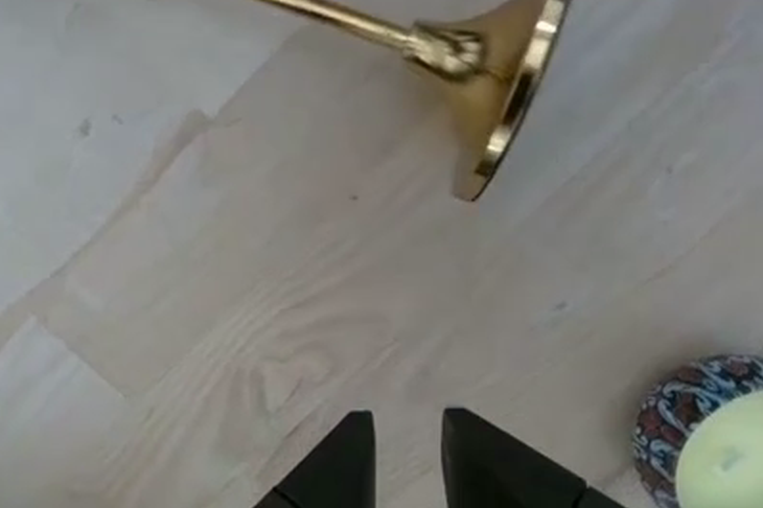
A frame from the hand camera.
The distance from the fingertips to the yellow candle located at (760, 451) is 15cm.
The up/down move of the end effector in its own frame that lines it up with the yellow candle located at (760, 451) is 5cm down.
